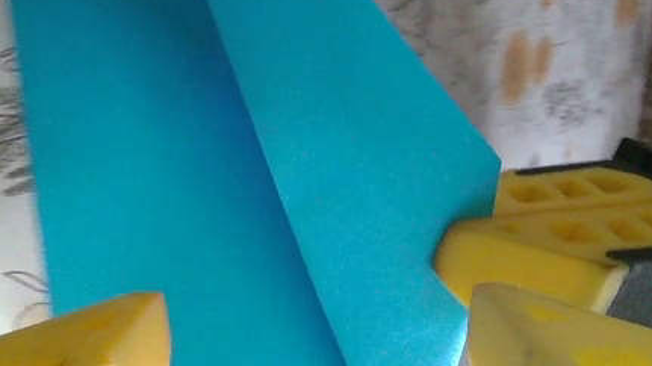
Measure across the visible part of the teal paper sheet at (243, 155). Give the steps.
Physical size ≈ 9.6 cm
Edges: (36, 183), (471, 125)
Size in the image = √((471 - 36)² + (183 - 125)²) = 439 px
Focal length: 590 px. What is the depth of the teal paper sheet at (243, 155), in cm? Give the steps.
Depth = focal length × physical size / size in the image = 590 × 9.6 / 439 = 12.9 cm
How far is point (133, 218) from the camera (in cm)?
13.3
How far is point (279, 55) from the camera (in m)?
0.119
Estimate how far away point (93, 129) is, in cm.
12.5
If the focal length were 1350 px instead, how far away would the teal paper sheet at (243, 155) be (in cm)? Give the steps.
Depth = focal length × physical size / size in the image = 1350 × 9.6 / 439 = 29.5 cm
